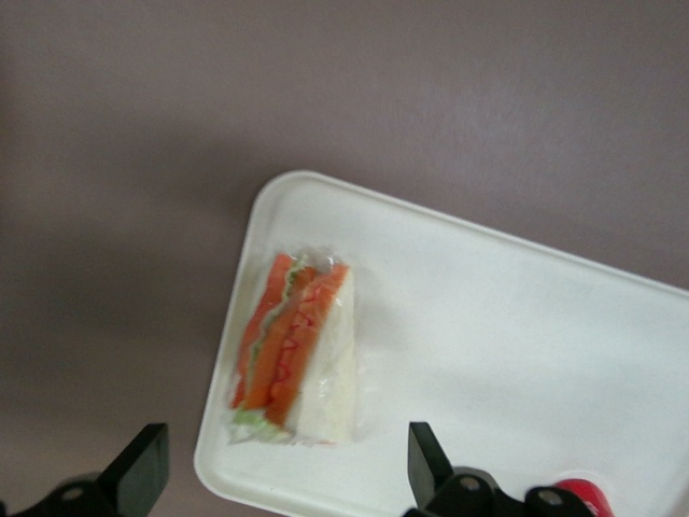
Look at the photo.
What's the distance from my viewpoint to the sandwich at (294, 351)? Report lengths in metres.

Along the camera's viewing axis, the sandwich at (294, 351) is 0.218 m out.

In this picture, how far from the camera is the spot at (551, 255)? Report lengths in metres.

The spot at (551, 255) appears at a camera distance of 0.276 m.

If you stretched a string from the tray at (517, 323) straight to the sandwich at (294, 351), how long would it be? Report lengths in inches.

Measured point to point, the tray at (517, 323) and the sandwich at (294, 351) are 6.3 in apart.

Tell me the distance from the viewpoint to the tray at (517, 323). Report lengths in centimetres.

The range from the camera to the tray at (517, 323) is 28.8 cm.

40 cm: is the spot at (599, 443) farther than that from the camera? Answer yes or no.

No.

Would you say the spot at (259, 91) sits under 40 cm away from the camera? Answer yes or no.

Yes.

